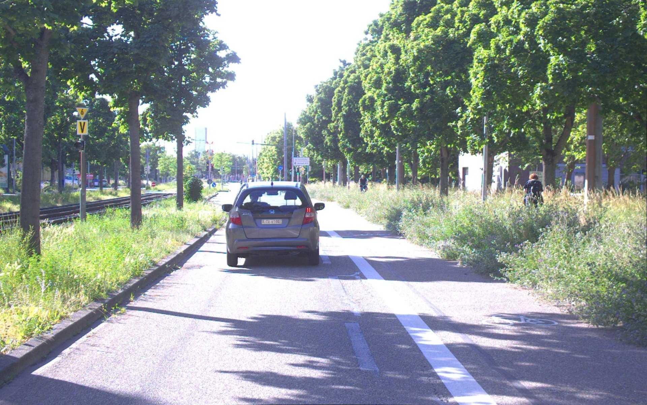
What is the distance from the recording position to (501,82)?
2844 centimetres

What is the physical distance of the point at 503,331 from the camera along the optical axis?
468 inches

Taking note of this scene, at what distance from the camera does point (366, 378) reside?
9155 millimetres

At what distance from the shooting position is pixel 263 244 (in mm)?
19613

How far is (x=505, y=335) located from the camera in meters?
11.5

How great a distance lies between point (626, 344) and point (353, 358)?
8.65 ft

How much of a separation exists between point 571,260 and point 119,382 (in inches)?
309

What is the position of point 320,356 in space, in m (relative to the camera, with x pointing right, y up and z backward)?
(0.00, -1.39, -10.27)

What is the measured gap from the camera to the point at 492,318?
12.9m

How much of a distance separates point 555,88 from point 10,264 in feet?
51.2

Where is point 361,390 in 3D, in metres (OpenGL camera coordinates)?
(0.30, -1.42, -8.63)

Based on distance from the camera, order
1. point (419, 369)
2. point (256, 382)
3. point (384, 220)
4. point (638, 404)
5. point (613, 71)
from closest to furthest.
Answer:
point (638, 404), point (256, 382), point (419, 369), point (613, 71), point (384, 220)

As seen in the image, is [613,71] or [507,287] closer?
[507,287]

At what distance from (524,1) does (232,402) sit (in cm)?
2227

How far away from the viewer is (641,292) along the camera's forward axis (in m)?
11.2

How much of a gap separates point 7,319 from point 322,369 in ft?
11.0

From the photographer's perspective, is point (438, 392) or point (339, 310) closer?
point (438, 392)

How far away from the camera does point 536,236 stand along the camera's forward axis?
17709mm

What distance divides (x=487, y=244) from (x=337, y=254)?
4.59 m

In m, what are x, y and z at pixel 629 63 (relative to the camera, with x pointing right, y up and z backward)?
(6.75, 2.92, -25.28)

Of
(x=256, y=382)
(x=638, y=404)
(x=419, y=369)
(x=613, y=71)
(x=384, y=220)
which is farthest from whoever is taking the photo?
(x=384, y=220)

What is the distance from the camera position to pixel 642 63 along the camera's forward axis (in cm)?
2633

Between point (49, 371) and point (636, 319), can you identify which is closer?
point (49, 371)
